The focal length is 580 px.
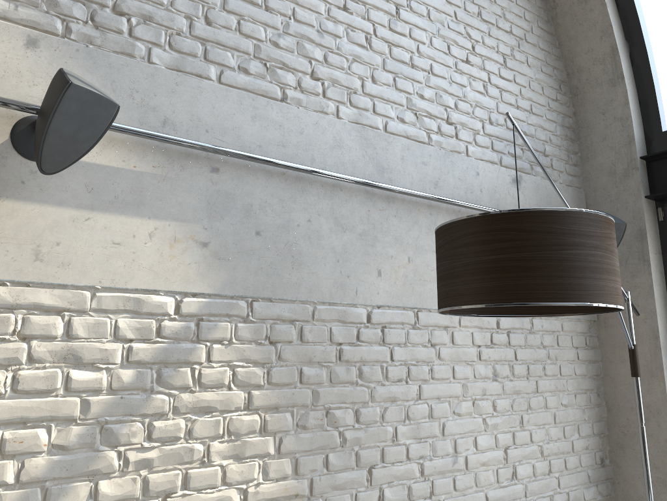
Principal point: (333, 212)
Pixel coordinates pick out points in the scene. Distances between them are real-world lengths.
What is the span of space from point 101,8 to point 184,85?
0.36 m

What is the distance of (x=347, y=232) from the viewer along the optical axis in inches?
93.7

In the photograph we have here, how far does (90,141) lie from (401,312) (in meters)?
1.44

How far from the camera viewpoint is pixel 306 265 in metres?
2.23

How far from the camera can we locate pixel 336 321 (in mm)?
2276

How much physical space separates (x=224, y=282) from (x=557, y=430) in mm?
1988

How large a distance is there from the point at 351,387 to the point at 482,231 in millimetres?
928

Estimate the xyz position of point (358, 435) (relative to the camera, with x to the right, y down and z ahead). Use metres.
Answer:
(0.10, 0.86, 2.23)

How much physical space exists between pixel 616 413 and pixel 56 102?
3.17m

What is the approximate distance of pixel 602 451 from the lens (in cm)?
315

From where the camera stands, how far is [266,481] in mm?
1973

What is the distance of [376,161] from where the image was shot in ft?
8.38

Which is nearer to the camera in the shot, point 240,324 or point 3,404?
point 3,404

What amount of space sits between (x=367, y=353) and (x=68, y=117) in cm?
142

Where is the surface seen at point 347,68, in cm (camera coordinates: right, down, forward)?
(6, -64, 257)

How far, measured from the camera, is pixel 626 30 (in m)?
3.48

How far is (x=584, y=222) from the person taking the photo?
163cm

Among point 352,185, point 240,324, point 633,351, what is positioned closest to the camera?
point 240,324

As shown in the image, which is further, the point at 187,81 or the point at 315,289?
the point at 315,289

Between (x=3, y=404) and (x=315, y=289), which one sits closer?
(x=3, y=404)

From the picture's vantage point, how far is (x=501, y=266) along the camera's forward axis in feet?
5.32

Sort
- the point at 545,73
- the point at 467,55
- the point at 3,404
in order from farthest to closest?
the point at 545,73
the point at 467,55
the point at 3,404

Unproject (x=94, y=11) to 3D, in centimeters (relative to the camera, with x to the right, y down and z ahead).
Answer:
(-80, -67, 192)
